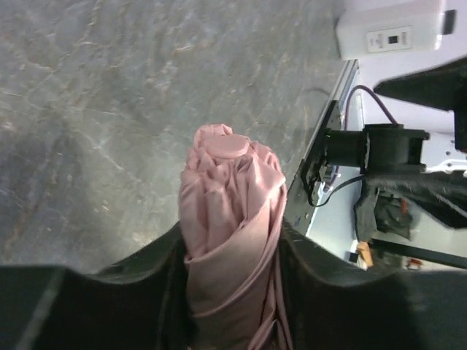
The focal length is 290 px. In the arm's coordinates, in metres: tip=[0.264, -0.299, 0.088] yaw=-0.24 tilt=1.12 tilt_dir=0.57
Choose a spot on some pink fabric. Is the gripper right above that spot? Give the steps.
Pink fabric: pixel (232, 198)
Spot straight below the gripper: (135, 194)
Error right in the picture ≈ -0.034 m, after correcting for the viewing angle (in raw pixels, the point is right of the landing spot)
Error up in the picture ≈ 0.018 m
Picture right, in the arm's axes = (cos(yaw), sin(yaw)) = (cos(-0.24), sin(-0.24)) = (0.971, -0.238)
Picture up, in the arm's axes = (-sin(yaw), cos(yaw)) = (0.238, 0.971)
Move = error right × picture right + error up × picture up = -0.034 × (0.971, -0.238) + 0.018 × (0.238, 0.971) = (-0.029, 0.026) m
Target = tip + move = (0.264, -0.299) + (-0.029, 0.026) = (0.235, -0.273) m
Length of the move = √((-0.029)² + 0.026²) = 0.039 m
Lined up (within 0.02 m)? 0.039 ≥ 0.02, so no
